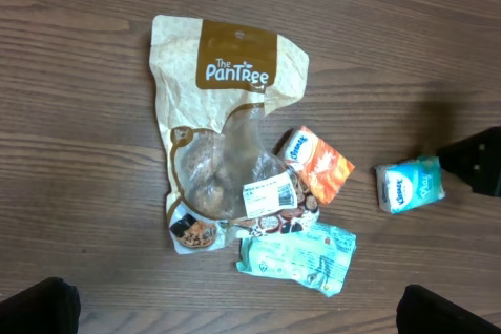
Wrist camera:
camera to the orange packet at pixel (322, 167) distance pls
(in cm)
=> 35.1 cm
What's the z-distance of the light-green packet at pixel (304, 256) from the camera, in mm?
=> 345 mm
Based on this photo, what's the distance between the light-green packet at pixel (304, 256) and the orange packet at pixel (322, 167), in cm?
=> 9.3 cm
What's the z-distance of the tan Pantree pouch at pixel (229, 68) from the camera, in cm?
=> 28.6 cm
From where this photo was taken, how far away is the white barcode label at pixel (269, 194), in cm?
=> 30.9 cm
